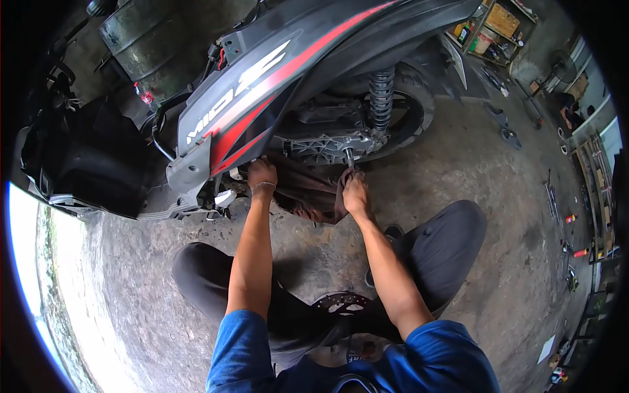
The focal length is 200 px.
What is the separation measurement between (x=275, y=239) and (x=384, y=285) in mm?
508

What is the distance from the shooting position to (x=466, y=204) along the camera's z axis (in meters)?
0.348

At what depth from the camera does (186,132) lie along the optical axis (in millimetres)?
250

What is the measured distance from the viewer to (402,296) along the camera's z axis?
327 mm

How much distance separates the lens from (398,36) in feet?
0.597

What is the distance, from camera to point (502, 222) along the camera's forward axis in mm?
768

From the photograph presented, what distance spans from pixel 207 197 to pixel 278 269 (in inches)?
15.54

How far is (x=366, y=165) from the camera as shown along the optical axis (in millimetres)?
851

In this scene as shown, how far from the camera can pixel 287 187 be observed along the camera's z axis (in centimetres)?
57.2

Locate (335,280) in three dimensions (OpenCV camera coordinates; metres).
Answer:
(0.061, 0.314, 0.737)

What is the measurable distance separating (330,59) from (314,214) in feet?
1.520

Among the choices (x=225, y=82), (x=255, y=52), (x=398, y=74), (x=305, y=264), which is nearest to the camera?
(x=255, y=52)

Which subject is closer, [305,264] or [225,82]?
[225,82]

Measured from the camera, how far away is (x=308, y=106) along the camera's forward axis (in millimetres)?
369

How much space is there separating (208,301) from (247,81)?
0.344 metres

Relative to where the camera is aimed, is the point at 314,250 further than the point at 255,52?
Yes

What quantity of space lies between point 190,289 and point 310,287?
1.711 ft

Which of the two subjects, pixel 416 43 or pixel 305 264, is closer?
pixel 416 43

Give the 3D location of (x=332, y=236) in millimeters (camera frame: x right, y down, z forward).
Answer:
(48, 147, 784)

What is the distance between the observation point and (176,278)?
278mm

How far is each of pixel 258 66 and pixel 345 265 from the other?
0.716 metres

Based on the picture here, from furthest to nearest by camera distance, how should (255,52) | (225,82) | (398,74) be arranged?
(398,74) → (225,82) → (255,52)

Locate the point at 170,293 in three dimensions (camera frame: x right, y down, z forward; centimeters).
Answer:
(-70.7, 44.7, 67.8)
